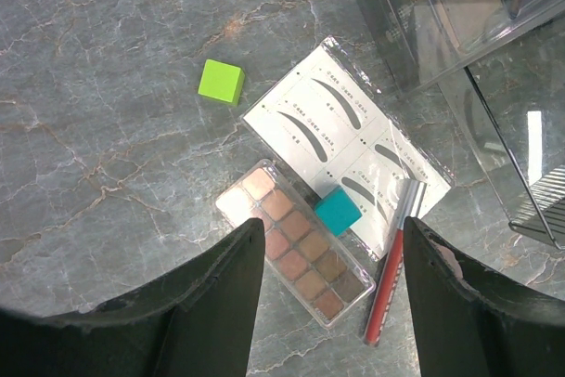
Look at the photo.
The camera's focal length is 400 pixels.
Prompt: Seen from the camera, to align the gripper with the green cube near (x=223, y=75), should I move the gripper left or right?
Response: left

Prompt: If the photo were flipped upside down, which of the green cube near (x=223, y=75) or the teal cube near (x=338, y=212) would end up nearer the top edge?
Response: the teal cube

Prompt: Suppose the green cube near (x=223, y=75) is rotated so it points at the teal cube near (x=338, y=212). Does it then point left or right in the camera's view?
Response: right

